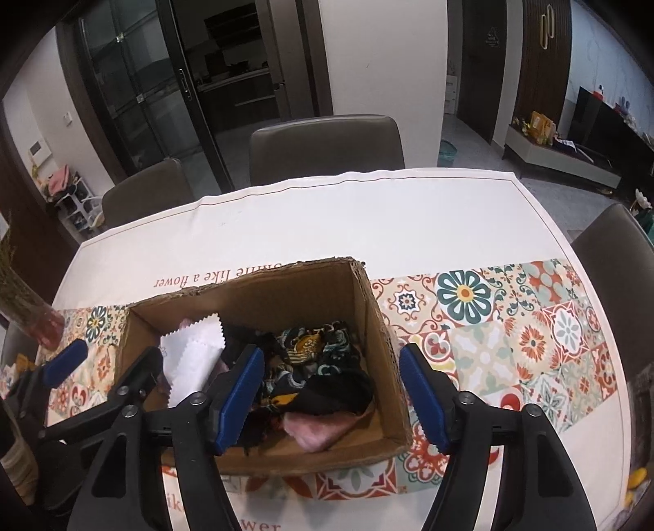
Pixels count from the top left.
### Which is the closer of the two, the dark patterned scarf at column 323, row 368 or the spot at pixel column 325, row 224?
the dark patterned scarf at column 323, row 368

### Checking: how far is the dark patterned scarf at column 323, row 368 from the spot at pixel column 323, row 331?
4 centimetres

### Distance from the spot at pixel column 454, row 315 to the spot at pixel column 484, row 356?
7 centimetres

### Who is nearer to the camera, the spot at pixel column 413, row 207 or the spot at pixel column 229, row 420?
the spot at pixel column 229, row 420

### how far the spot at pixel column 337, row 255 from the spot at pixel column 229, row 420
34 centimetres

